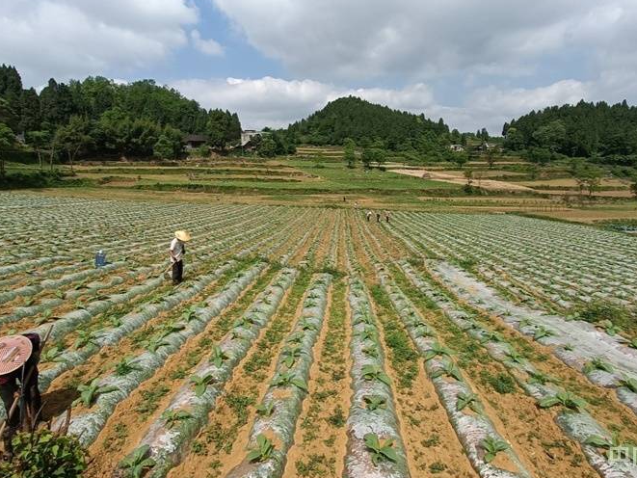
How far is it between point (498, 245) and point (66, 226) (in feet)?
89.0

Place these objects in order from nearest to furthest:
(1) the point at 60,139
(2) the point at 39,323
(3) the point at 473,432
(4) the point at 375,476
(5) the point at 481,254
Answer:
(4) the point at 375,476, (3) the point at 473,432, (2) the point at 39,323, (5) the point at 481,254, (1) the point at 60,139

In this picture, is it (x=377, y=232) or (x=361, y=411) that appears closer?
(x=361, y=411)

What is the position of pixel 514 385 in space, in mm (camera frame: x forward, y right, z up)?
(7816, 3912, -2918)

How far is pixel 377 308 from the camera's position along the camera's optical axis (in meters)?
13.2

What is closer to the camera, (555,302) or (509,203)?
(555,302)

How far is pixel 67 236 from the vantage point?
1991 cm

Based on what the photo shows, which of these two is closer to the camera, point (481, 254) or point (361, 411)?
point (361, 411)

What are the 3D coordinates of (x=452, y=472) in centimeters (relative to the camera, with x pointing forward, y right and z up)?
(561, 192, -334)

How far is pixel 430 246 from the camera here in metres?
26.1

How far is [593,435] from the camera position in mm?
6016

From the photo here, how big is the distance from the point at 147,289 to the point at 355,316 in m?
6.82

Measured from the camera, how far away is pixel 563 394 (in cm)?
691

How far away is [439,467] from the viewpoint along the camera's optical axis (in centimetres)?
566

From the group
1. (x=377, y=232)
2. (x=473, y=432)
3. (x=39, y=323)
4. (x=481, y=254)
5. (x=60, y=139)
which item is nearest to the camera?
(x=473, y=432)

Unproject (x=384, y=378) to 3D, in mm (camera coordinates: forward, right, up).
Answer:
(7520, 1261, -2677)

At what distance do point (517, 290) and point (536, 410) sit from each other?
9.04 m

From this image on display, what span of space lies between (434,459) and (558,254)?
821 inches

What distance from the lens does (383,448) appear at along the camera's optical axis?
554cm

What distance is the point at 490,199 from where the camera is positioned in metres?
68.0

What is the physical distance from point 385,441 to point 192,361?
177 inches

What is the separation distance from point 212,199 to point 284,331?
4759 centimetres

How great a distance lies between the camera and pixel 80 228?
2280 cm
